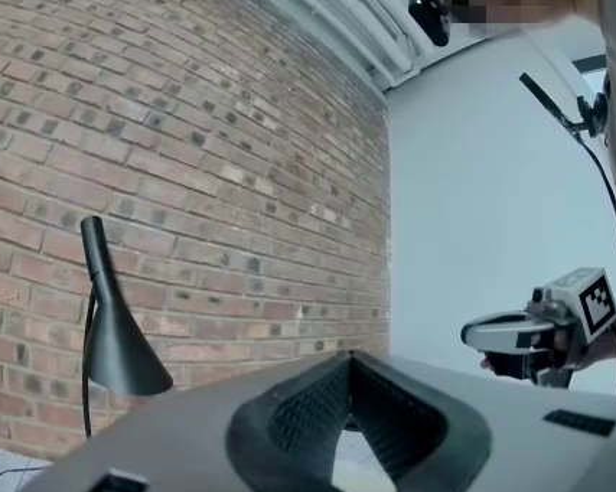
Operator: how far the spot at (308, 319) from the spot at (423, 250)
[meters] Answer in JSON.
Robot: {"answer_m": 0.631}
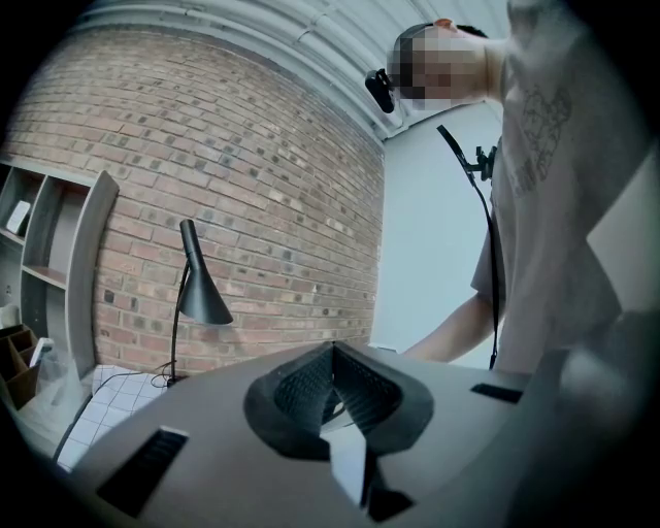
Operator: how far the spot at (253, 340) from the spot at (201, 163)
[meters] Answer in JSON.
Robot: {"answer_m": 0.721}
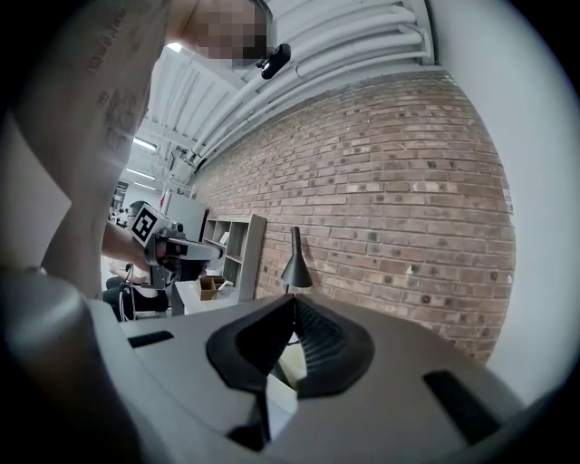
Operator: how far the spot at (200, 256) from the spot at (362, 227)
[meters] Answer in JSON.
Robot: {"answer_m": 0.622}
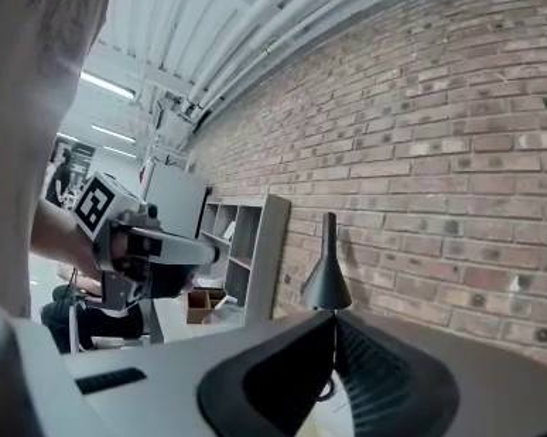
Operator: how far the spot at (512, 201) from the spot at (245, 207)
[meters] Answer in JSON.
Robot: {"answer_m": 1.122}
